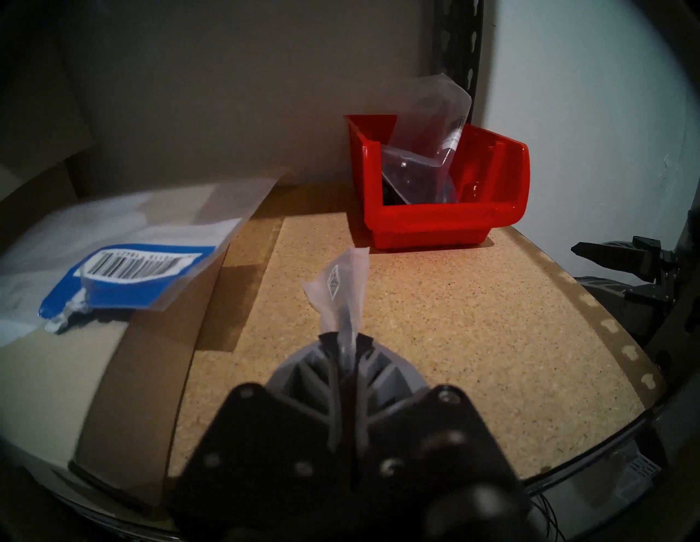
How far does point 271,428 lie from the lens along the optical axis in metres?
0.064

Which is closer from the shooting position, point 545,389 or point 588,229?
point 545,389

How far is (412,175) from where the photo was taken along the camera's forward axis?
19.1 cm

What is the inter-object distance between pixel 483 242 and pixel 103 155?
42.0 cm

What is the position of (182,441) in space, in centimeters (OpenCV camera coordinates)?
(-6.2, 6.5, 8.7)

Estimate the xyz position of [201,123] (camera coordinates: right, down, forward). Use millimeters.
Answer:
(-162, -162, 270)

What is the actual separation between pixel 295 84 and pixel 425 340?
28.4cm

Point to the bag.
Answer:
[340,291]

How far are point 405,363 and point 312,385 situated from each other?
0.035m

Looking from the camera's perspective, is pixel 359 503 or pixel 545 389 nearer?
pixel 359 503

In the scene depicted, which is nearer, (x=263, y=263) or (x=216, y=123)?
(x=263, y=263)

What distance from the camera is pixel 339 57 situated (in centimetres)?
25.3

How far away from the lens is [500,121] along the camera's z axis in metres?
0.314

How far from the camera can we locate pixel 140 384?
76mm

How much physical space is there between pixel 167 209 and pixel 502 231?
0.245m

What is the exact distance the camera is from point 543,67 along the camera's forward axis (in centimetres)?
27.2

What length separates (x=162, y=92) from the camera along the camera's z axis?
24.2 cm

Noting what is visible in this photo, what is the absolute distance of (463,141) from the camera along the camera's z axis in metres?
0.212

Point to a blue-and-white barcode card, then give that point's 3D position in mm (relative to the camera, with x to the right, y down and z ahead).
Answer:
(133,268), at (-77, 0, 86)
